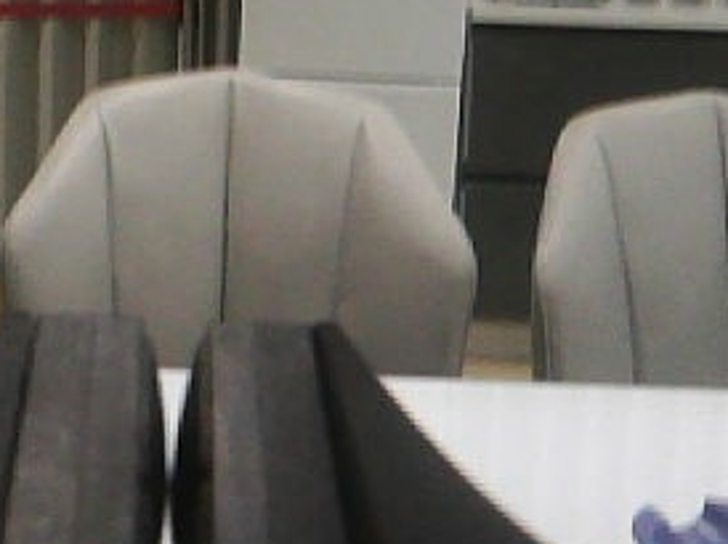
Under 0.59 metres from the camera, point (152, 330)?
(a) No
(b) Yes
(a) No

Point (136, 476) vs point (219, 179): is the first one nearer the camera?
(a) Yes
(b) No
(a) Yes

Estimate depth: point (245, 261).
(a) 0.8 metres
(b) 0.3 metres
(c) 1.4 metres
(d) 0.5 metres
(c) 1.4 metres

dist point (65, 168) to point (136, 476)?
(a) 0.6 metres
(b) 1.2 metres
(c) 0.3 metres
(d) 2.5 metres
(b) 1.2 metres

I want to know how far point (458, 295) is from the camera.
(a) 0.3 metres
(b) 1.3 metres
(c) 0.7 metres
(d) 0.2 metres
(b) 1.3 metres

